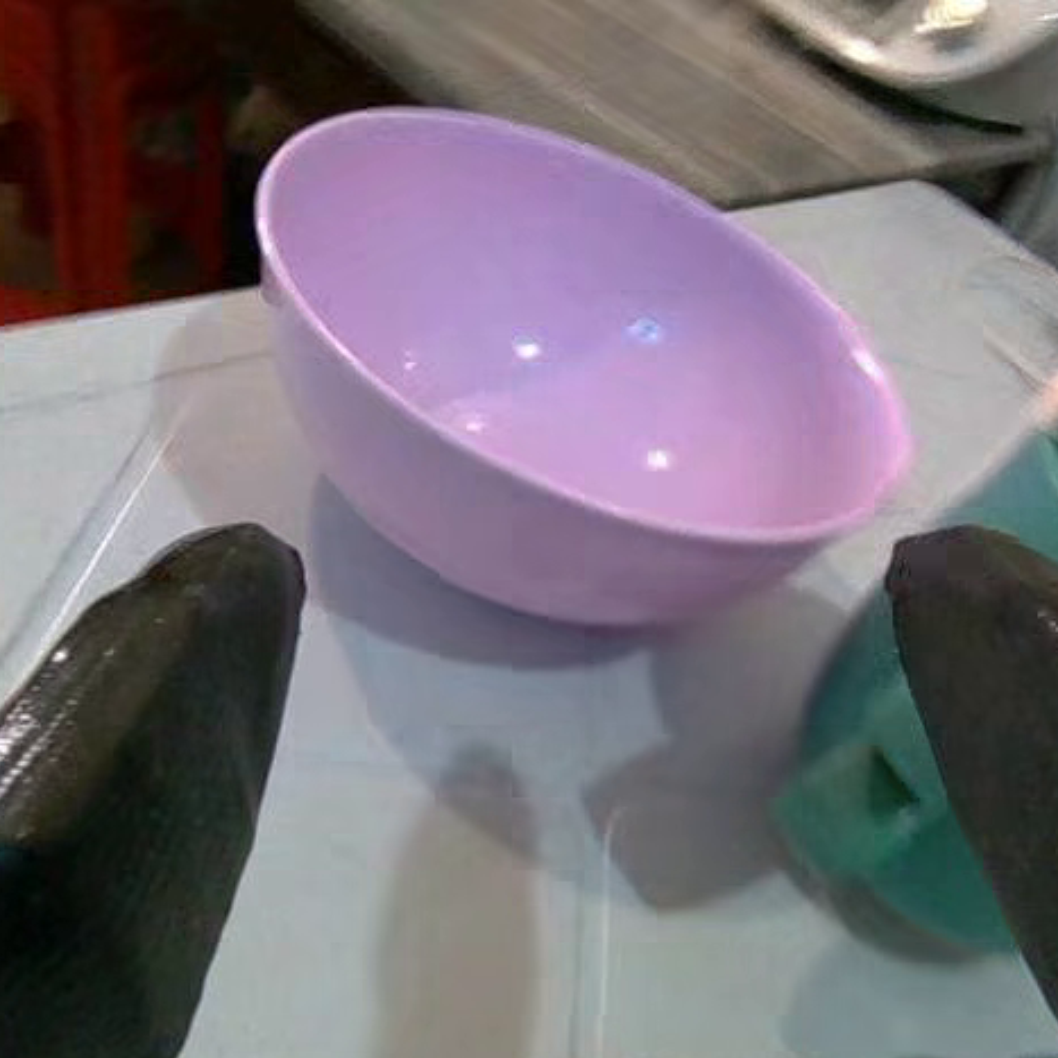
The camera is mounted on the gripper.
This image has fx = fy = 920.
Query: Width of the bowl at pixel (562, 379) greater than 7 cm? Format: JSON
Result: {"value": true}
